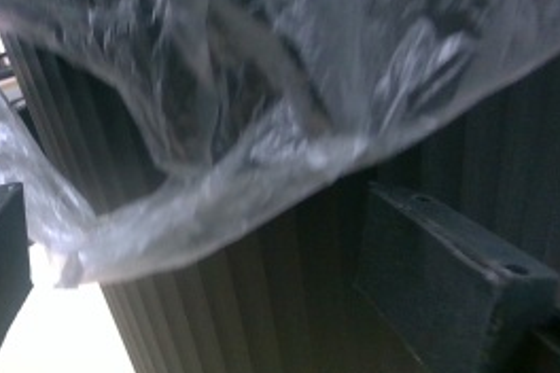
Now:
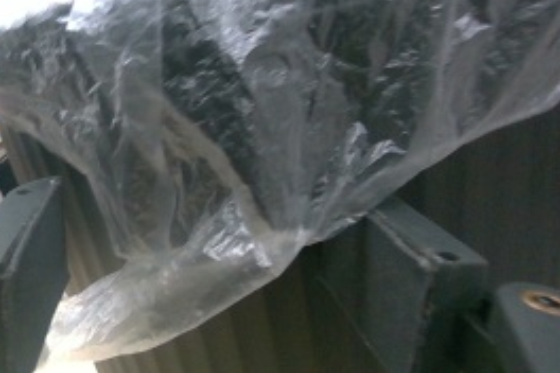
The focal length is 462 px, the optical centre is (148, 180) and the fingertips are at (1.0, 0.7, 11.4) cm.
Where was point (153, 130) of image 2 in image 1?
[199, 24]
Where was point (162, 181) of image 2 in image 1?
[204, 87]
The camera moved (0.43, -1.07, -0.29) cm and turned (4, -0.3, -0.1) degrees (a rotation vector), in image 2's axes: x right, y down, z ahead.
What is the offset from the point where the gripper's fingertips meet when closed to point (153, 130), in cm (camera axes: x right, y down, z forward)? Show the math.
In image 1: (199, 24)
Lens distortion: small
Corrected for the turn = (199, 24) rotated by (-4, 0.3, 0.1) degrees = (201, 59)
Parallax in y = 59 − 130 = -71 px
Pixels from centre = 59 − 180 = -121 px
Depth = (focal length × move down − pixels from centre × move ahead) / parallax = (462 × (-1.07) − (-121) × (-0.29)) / (-71) = (-494.34 − 35.09) / (-71) = -529.43 / (-71) = 7.5 cm
Right of the camera = (x − centre x) × depth / focal length = (153 − 148) × 7.5 / 462 = 0.1 cm
Down from the camera = (y − centre y) × depth / focal length = (130 − 180) × 7.5 / 462 = -0.8 cm
From the fingertips = (right, down, depth) − fingertips = (0.1, -0.8, 7.5) − (1.0, 0.7, 11.4) = (-0.9, -1.5, -3.9) cm
Would the fingertips close on that exact spot? no
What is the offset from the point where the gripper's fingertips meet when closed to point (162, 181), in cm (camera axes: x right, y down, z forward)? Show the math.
In image 1: (204, 87)
Lens distortion: small
Corrected for the turn = (204, 87) rotated by (-4, 0.3, 0.1) degrees = (206, 120)
Parallax in y = 120 − 181 = -61 px
Pixels from centre = 120 − 180 = -60 px
Depth = (focal length × move down − pixels from centre × move ahead) / parallax = (462 × (-1.07) − (-60) × (-0.29)) / (-61) = (-494.34 − 17.4) / (-61) = -511.74 / (-61) = 8.4 cm
Right of the camera = (x − centre x) × depth / focal length = (162 − 148) × 8.4 / 462 = 0.3 cm
Down from the camera = (y − centre y) × depth / focal length = (181 − 180) × 8.4 / 462 = 0.0 cm
From the fingertips = (right, down, depth) − fingertips = (0.3, 0.0, 8.4) − (1.0, 0.7, 11.4) = (-0.7, -0.7, -3.0) cm
Would the fingertips close on that exact spot? maybe
